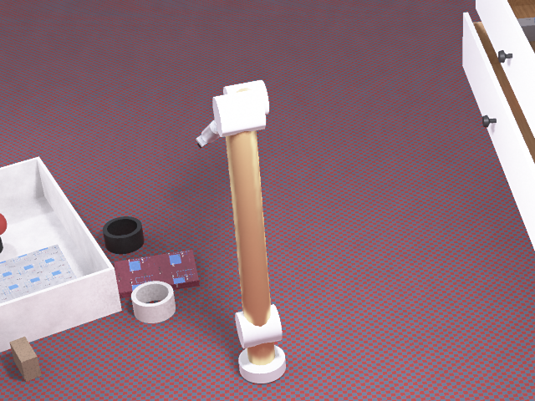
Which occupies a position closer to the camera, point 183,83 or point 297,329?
point 297,329

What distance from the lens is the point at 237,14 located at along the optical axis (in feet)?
13.581

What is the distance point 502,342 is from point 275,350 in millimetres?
491

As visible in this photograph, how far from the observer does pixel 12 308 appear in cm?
259.6

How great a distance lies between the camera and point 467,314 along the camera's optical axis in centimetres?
262.2

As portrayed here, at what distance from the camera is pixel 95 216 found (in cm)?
308.4

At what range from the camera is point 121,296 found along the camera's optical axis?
2.768 metres

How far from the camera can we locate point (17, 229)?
305.5cm

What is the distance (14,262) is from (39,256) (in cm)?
6.0

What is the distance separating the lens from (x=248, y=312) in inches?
94.54

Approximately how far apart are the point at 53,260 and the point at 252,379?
2.058 feet

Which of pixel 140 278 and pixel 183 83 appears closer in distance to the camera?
pixel 140 278

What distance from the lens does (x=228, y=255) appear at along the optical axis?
2.889m

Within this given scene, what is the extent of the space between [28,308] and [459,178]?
118.8 cm

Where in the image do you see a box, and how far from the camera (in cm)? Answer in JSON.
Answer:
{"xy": [25, 358], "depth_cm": 251.9}

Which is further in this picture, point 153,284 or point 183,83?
point 183,83

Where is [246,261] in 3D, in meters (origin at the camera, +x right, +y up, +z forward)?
(-0.042, -0.122, 2.326)

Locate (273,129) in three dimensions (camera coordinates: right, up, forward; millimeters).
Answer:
(18, 207, 3414)

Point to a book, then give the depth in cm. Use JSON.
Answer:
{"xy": [157, 270], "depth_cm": 282.9}
